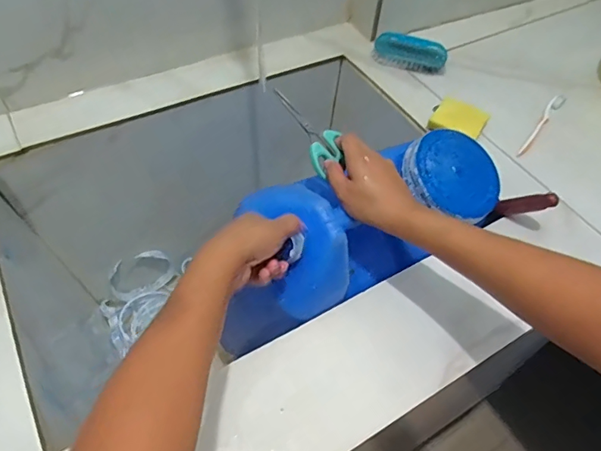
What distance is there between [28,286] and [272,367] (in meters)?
0.357

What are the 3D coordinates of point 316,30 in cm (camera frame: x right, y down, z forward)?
(2.9, -35.8, 84.6)

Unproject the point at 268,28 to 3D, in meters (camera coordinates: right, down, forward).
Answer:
(-0.054, -0.327, 0.766)

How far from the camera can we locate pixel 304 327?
0.499m

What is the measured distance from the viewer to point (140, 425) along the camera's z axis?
24.0cm

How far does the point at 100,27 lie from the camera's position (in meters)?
0.654

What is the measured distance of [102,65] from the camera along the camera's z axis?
68.6cm

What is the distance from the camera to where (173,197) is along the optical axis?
2.828 feet

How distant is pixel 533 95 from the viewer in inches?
30.84

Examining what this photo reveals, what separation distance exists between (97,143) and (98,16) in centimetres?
18.6

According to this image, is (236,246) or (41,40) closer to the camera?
(236,246)

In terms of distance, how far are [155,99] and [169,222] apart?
0.253 m

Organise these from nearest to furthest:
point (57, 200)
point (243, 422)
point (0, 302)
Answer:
point (243, 422) → point (0, 302) → point (57, 200)

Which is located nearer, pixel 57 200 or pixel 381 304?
pixel 381 304

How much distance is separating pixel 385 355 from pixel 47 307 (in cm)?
47.4

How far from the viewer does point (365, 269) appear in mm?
556

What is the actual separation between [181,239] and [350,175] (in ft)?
1.776

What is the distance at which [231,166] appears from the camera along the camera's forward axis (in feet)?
2.734

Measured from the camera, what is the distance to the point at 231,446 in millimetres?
424

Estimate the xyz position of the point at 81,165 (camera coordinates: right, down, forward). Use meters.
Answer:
(-0.351, -0.096, 0.742)

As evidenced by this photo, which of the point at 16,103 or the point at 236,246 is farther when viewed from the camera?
the point at 16,103

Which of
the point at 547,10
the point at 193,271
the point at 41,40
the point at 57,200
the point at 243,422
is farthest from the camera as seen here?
the point at 547,10

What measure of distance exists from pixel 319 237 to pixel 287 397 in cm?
16.2
